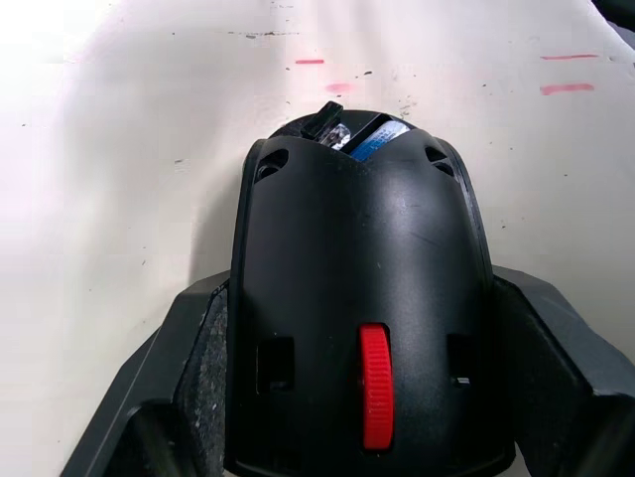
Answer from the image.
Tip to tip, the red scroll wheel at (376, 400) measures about 2.2 cm.
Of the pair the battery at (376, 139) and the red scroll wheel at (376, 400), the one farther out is the battery.
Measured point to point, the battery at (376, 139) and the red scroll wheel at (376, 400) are 6.7 cm apart.
